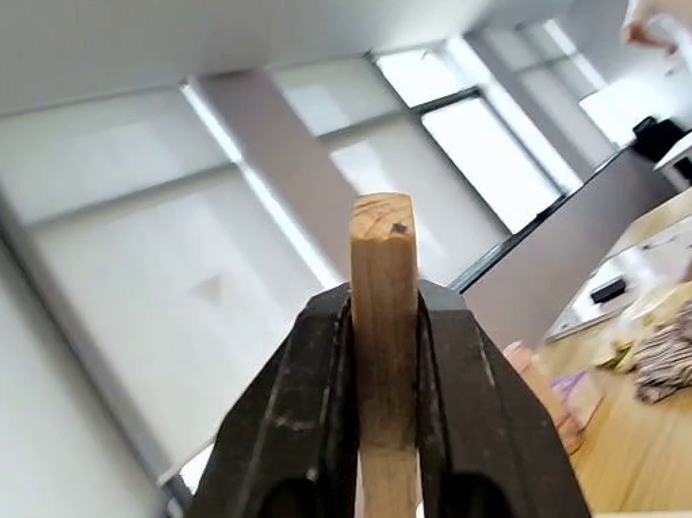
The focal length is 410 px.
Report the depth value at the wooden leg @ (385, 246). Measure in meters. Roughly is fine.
0.08 meters
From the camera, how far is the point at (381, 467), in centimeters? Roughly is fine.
9 centimeters
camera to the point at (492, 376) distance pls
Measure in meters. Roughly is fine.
0.06 meters
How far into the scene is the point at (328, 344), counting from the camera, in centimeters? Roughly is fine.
7 centimeters
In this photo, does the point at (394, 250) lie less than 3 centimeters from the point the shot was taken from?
Nope
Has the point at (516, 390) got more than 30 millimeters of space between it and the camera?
Yep
